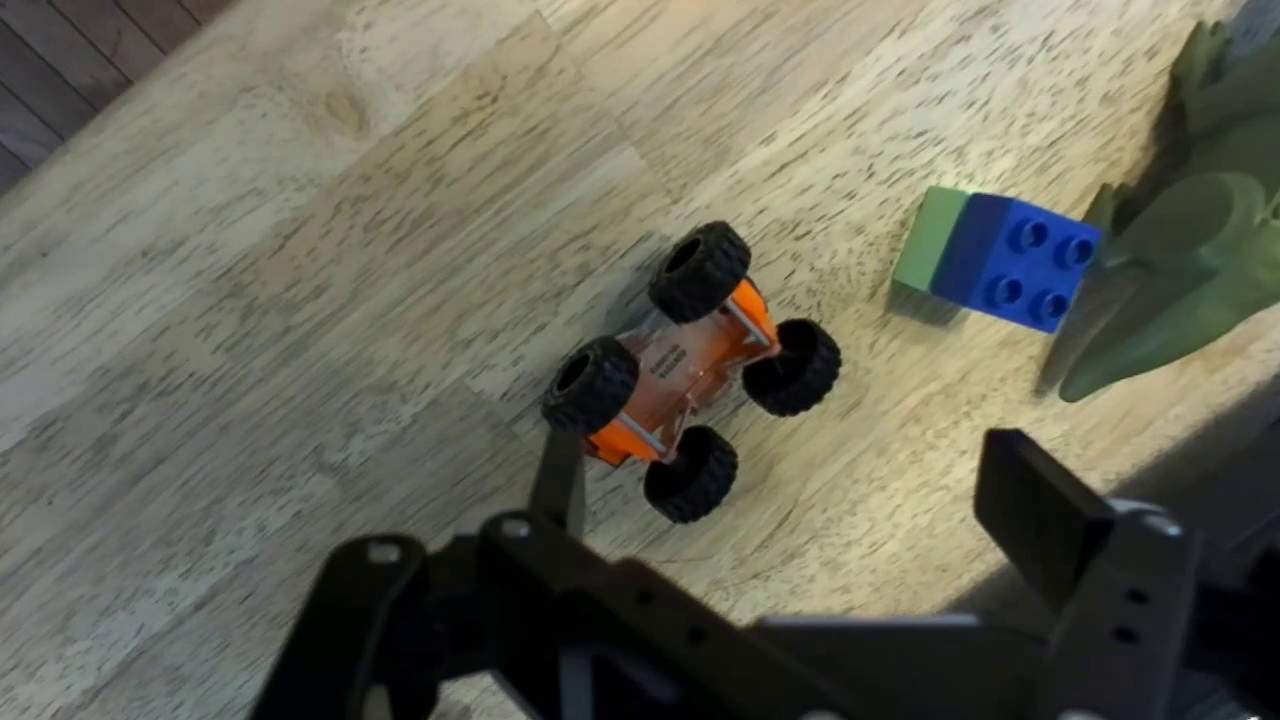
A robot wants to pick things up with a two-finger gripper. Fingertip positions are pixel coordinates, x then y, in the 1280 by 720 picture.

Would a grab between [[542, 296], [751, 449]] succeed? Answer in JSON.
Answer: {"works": true}

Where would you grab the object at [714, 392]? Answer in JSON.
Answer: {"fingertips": [[573, 468], [792, 250]]}

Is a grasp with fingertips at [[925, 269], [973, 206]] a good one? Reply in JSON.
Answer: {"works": false, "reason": "too_narrow"}

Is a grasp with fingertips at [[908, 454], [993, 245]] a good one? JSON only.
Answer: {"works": false, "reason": "finger_hits_object"}

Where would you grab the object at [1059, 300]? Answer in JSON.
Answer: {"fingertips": [[955, 331], [997, 167]]}

